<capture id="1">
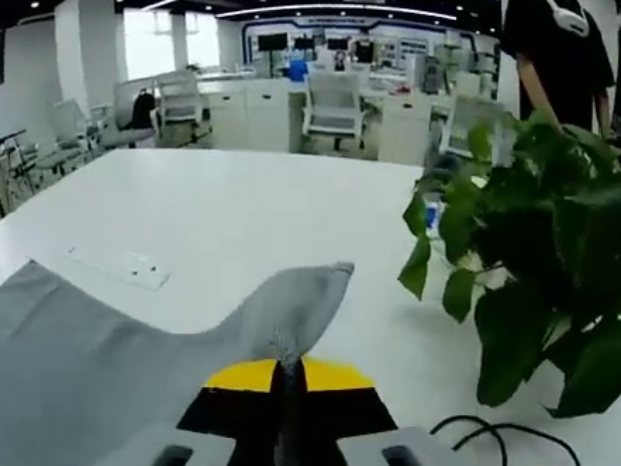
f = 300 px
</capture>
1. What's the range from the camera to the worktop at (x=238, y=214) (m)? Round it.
The z-distance from the camera to the worktop at (x=238, y=214) is 0.6 m.
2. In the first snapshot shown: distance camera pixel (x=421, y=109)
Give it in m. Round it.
Looking through the camera, pixel (x=421, y=109) is about 2.2 m away.
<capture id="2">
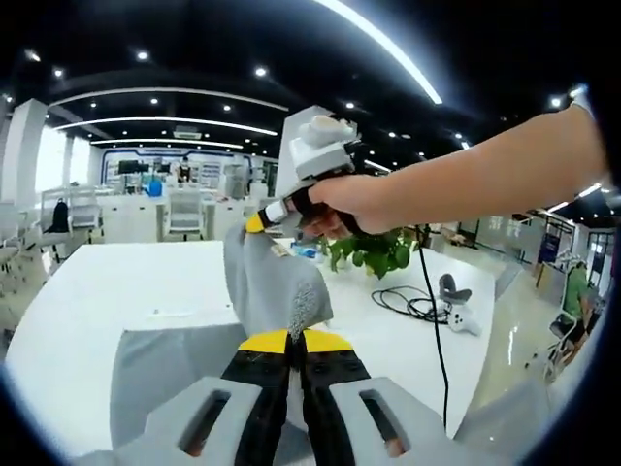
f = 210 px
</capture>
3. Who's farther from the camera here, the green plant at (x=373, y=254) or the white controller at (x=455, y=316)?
Depth comparison of the green plant at (x=373, y=254) and the white controller at (x=455, y=316): the farther is the green plant.
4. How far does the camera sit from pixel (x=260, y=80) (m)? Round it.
Pixel (x=260, y=80) sits 2.6 m from the camera.
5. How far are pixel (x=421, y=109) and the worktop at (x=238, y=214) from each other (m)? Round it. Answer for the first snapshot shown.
The Euclidean distance from pixel (x=421, y=109) to the worktop at (x=238, y=214) measures 2.1 m.
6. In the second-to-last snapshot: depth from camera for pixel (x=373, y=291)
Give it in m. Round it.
Measured from the camera, pixel (x=373, y=291) is 0.4 m away.
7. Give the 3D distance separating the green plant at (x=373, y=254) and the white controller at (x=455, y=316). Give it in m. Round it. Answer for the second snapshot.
In the real scene, the green plant at (x=373, y=254) and the white controller at (x=455, y=316) are separated by 0.4 m, point to point.
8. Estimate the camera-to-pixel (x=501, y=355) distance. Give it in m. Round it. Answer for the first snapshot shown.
The range from the camera to pixel (x=501, y=355) is 0.2 m.
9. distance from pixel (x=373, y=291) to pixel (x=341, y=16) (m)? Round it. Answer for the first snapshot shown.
distance from pixel (x=373, y=291) to pixel (x=341, y=16) is roughly 7.0 m
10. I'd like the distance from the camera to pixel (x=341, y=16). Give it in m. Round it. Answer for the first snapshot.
Pixel (x=341, y=16) is at a depth of 5.4 m.
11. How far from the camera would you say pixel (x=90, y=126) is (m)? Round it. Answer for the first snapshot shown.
Measured from the camera, pixel (x=90, y=126) is 2.7 m away.
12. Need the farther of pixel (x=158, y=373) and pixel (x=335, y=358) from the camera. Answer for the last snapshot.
For pixel (x=158, y=373) versus pixel (x=335, y=358), the deeper object is pixel (x=158, y=373).
